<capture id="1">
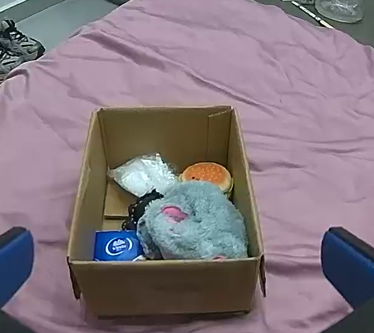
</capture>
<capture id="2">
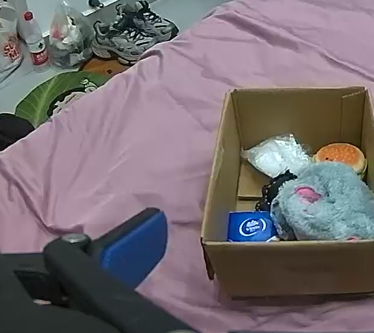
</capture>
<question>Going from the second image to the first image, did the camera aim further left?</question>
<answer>No.</answer>
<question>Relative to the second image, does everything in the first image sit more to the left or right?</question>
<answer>Left.</answer>
